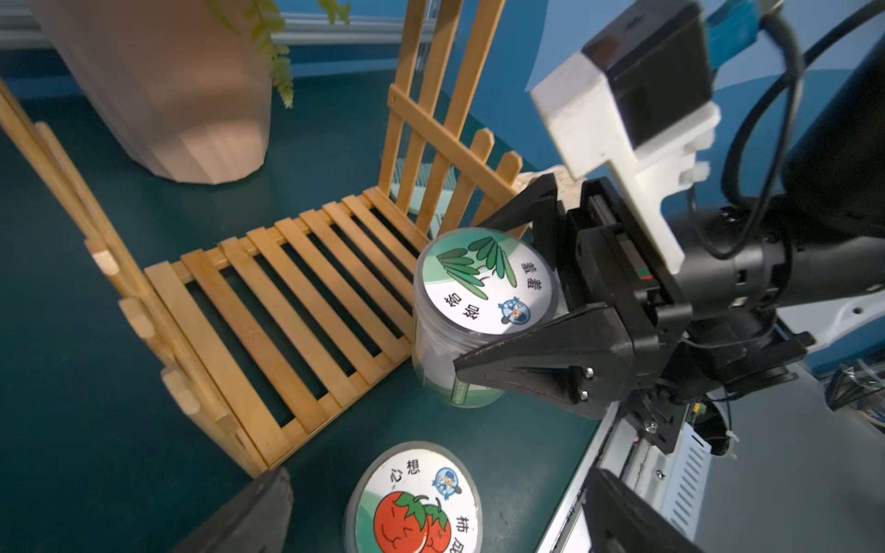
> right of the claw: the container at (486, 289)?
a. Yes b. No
a
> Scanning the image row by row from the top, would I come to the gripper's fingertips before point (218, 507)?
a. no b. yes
b
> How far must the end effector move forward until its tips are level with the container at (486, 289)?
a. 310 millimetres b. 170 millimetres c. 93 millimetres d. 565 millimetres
c
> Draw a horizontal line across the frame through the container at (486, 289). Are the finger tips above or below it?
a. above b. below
b
